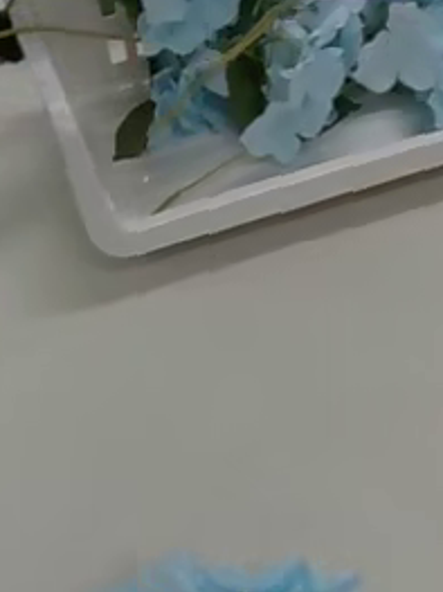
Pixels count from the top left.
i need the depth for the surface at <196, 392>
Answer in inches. 21.7in
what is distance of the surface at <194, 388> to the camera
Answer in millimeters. 555mm
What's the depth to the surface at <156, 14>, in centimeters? 68.1cm
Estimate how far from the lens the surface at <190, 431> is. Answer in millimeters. 530mm
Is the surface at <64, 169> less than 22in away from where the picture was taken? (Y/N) N
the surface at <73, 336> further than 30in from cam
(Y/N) N
